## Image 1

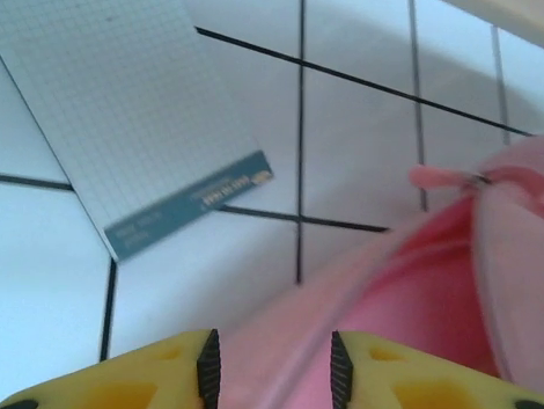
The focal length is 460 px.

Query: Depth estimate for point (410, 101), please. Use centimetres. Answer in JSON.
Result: {"estimate_cm": 32.6}
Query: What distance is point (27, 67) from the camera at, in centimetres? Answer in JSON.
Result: {"estimate_cm": 20.6}
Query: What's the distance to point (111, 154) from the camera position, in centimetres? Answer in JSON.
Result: {"estimate_cm": 21.8}
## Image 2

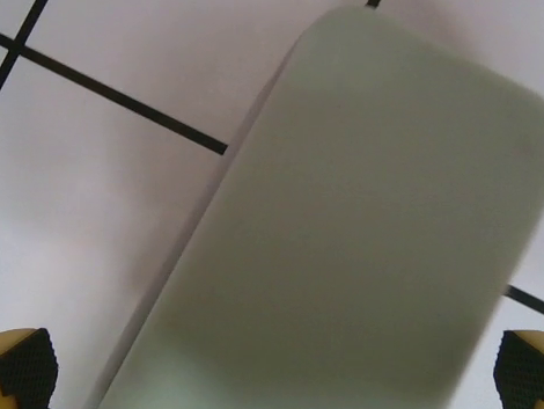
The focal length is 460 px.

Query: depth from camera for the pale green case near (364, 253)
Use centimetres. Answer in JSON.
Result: {"estimate_cm": 10.1}
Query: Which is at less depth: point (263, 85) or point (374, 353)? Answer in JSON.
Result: {"estimate": "point (374, 353)"}
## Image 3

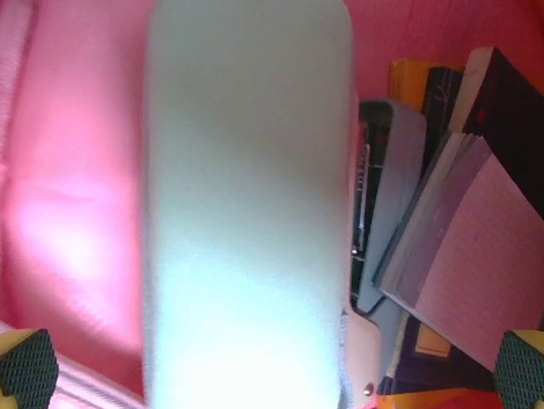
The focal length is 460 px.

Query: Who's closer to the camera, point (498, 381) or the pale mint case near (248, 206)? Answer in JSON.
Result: {"estimate": "point (498, 381)"}
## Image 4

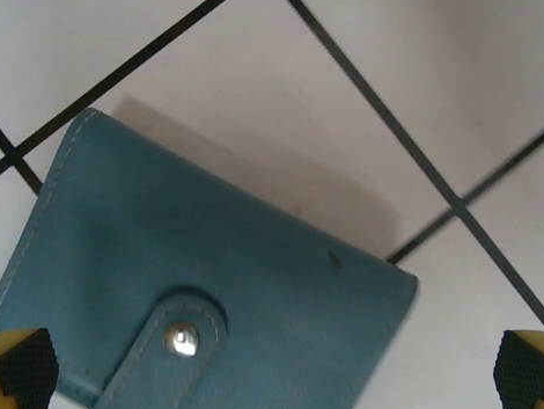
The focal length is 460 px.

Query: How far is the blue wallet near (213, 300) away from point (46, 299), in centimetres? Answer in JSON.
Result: {"estimate_cm": 4.5}
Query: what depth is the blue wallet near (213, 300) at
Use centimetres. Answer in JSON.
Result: {"estimate_cm": 12.4}
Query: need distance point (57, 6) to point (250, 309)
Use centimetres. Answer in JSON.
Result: {"estimate_cm": 11.1}
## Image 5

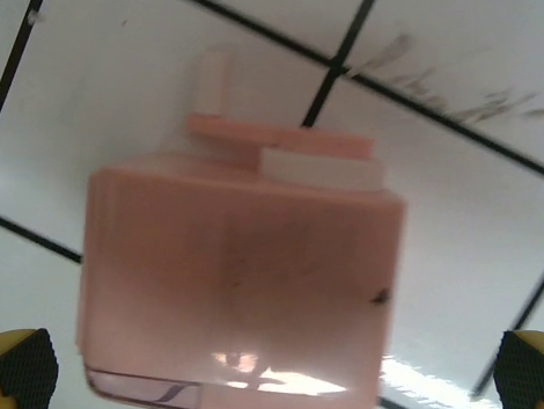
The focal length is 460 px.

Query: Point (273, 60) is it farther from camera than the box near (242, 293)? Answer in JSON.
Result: {"estimate": true}
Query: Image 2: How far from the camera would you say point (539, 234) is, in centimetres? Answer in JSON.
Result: {"estimate_cm": 14.6}
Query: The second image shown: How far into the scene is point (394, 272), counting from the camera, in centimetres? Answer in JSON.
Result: {"estimate_cm": 10.2}
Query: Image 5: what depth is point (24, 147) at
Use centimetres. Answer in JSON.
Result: {"estimate_cm": 15.8}
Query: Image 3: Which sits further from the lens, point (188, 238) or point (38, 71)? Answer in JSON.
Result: {"estimate": "point (38, 71)"}
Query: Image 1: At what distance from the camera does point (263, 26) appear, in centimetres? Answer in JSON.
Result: {"estimate_cm": 27.6}
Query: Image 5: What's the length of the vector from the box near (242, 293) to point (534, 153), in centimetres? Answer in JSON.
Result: {"estimate_cm": 11.2}
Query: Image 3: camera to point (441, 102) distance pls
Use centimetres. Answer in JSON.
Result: {"estimate_cm": 26.2}
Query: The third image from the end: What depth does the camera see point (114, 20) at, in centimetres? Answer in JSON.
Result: {"estimate_cm": 19.6}
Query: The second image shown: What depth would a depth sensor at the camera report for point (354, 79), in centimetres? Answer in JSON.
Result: {"estimate_cm": 10.1}
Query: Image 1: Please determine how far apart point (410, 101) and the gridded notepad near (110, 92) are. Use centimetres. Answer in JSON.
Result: {"estimate_cm": 20.7}
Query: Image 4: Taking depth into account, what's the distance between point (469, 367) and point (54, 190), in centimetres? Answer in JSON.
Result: {"estimate_cm": 13.5}
